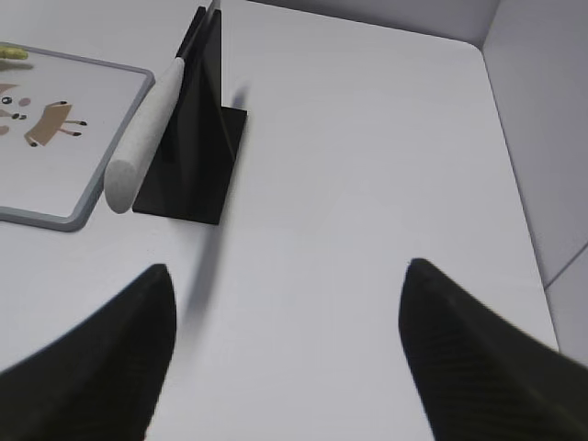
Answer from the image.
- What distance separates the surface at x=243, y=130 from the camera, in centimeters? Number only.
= 49.5
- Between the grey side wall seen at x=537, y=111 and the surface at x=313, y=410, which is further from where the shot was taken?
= grey side wall seen at x=537, y=111
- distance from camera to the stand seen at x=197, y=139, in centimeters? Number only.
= 40.1
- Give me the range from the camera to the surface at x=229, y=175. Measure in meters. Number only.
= 0.451
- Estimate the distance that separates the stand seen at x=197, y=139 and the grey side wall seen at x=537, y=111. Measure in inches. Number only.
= 14.1
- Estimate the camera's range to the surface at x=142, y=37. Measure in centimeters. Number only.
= 56.3
